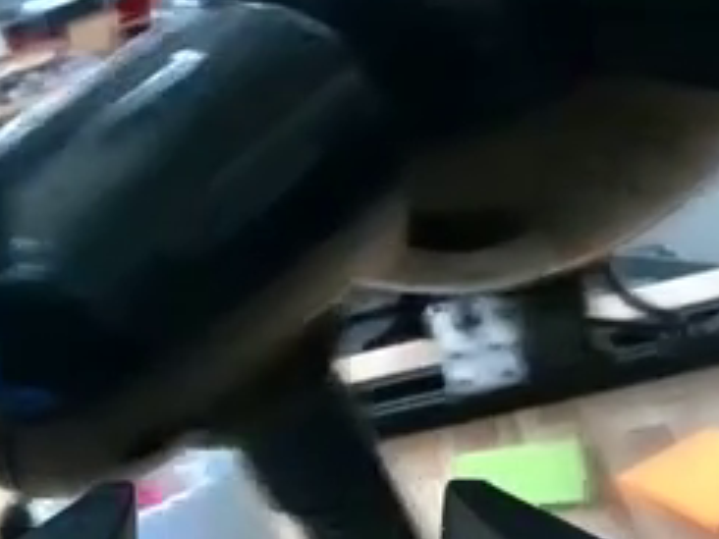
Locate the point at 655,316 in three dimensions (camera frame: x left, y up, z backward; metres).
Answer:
(-0.207, -0.036, -0.717)

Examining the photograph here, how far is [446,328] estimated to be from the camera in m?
0.806

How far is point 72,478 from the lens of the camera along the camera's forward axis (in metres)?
0.093

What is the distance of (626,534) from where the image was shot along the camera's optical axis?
531mm

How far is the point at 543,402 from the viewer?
2.282ft

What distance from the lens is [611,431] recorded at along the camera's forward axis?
63.8 centimetres

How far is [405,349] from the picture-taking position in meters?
0.824

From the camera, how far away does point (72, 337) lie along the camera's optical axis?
88 mm

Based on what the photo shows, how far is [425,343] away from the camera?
32.57 inches

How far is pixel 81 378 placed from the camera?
8.9 cm

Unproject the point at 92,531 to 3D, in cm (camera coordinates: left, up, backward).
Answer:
(2.5, -2.4, -8.5)

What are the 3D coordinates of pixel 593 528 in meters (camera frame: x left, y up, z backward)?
(-0.128, -0.145, -0.544)

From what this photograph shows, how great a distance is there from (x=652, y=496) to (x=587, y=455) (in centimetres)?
6.8
